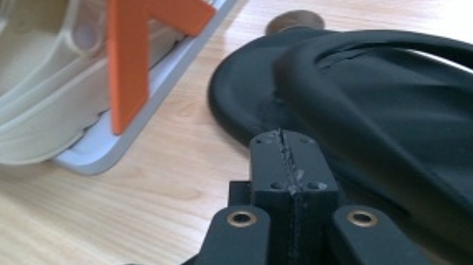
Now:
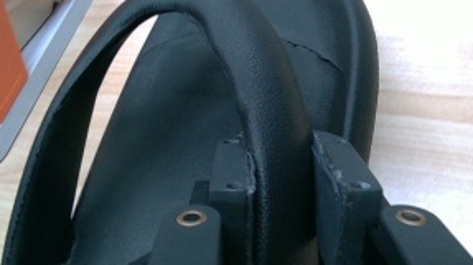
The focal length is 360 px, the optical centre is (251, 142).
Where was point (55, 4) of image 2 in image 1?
[176, 42]
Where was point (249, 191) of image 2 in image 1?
moved
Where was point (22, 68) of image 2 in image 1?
[145, 90]
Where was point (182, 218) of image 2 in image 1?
on the gripper
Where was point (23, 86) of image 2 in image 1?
[143, 106]
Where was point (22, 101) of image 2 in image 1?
[139, 118]
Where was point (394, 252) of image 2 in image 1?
on the gripper
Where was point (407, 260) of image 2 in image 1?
on the gripper
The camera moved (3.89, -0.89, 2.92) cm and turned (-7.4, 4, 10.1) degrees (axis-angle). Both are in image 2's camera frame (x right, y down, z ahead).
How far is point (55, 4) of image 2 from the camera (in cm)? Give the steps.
In image 1: (176, 42)
Lens distortion: small
Corrected for the turn = (176, 42) rotated by (7.4, -4, -10.1) degrees = (124, 6)
Shift in x = 124 - 55 = 69 px
Pixels from centre = 124 - 251 = -127 px
Depth = (focal length * move right - pixels from centre * move ahead) / shift = (360 * 3.89 - (-127) * 2.92) / 69 = (1400.4 - (-370.84)) / 69 = 1771.24 / 69 = 25.7 cm
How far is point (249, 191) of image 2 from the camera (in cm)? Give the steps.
In image 1: it moved, so can't triangulate
Depth: about 7.5 cm
